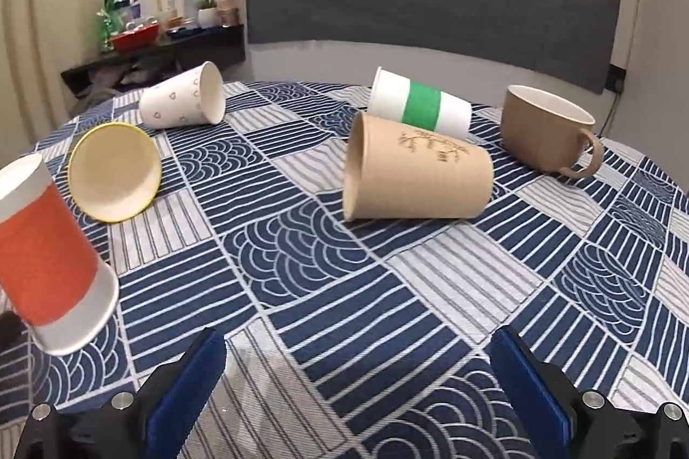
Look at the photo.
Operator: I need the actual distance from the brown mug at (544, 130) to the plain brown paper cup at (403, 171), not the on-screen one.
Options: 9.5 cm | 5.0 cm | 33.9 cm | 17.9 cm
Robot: 17.9 cm
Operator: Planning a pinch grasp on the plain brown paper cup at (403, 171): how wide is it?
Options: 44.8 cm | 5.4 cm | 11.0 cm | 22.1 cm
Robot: 5.4 cm
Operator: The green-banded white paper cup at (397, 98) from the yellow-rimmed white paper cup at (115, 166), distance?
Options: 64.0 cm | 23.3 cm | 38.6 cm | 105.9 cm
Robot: 23.3 cm
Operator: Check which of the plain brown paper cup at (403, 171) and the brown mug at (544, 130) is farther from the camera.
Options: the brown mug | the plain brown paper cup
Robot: the brown mug
